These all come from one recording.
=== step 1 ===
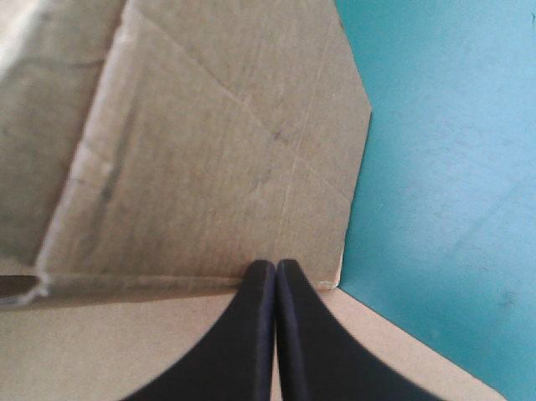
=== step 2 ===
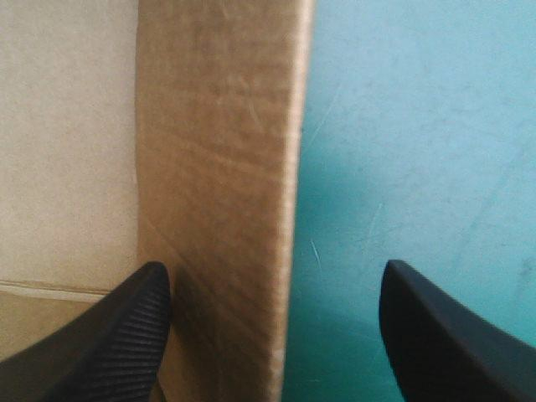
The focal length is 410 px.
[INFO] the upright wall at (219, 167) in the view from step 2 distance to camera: 103 millimetres.
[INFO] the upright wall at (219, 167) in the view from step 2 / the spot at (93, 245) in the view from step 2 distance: 112 millimetres.
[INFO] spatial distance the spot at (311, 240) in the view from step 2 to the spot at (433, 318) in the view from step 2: 102 millimetres.
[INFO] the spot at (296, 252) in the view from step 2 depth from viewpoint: 189 millimetres.
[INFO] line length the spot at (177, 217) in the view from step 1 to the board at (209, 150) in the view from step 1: 18 millimetres.
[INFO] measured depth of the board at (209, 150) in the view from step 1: 100 millimetres.
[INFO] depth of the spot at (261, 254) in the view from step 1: 136 millimetres.
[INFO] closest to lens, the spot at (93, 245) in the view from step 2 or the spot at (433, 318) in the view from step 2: The spot at (433, 318) in the view from step 2.
